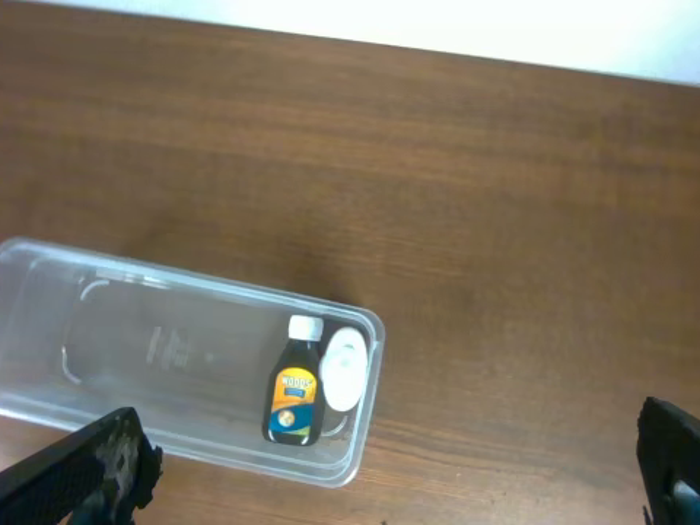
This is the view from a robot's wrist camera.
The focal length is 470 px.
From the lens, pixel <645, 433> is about 86 mm away.
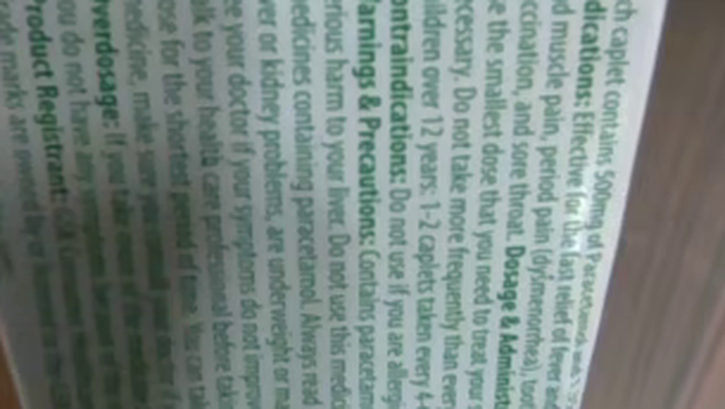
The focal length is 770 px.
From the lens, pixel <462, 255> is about 63 mm away.
